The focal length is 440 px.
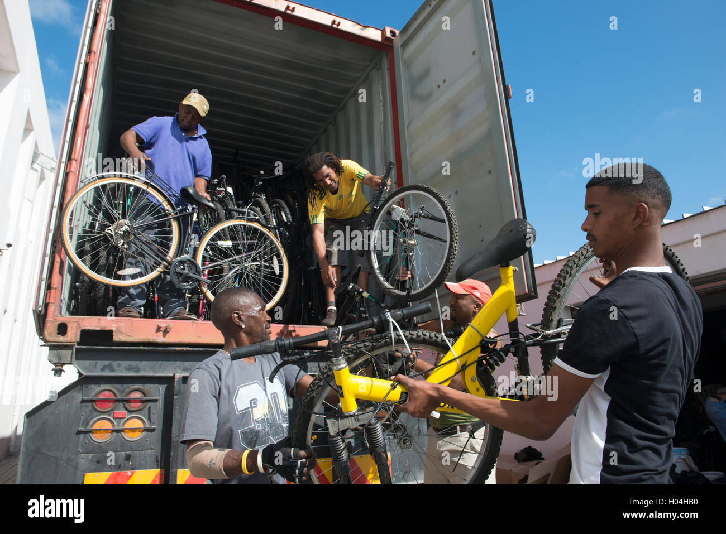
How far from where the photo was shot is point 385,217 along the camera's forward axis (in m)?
4.01

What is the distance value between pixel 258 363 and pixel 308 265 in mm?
3329

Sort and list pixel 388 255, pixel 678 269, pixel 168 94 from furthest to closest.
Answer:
pixel 168 94
pixel 388 255
pixel 678 269

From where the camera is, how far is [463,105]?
366 centimetres

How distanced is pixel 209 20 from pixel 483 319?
428 cm

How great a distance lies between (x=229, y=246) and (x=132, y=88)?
305 cm

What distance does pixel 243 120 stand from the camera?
6.27 m

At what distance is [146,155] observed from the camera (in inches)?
160

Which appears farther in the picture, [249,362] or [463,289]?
[463,289]

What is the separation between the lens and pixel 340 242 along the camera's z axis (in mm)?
4438

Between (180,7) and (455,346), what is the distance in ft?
14.5

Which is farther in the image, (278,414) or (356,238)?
(356,238)

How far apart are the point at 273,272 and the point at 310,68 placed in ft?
8.64

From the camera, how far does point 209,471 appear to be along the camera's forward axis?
5.81 ft

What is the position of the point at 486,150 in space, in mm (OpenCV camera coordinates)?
(946, -892, 3395)

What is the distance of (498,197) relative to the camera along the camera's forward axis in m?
3.25

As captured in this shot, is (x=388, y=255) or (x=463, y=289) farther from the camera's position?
(x=388, y=255)

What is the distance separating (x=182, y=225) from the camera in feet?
12.7

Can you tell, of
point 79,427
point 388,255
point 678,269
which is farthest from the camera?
point 388,255

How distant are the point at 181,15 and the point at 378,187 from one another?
279 cm

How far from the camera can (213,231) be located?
3.88 meters

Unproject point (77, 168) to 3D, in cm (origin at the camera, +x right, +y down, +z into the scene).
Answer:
(-200, -69, 310)

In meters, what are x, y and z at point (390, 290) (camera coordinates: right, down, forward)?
(0.23, 0.20, 3.71)
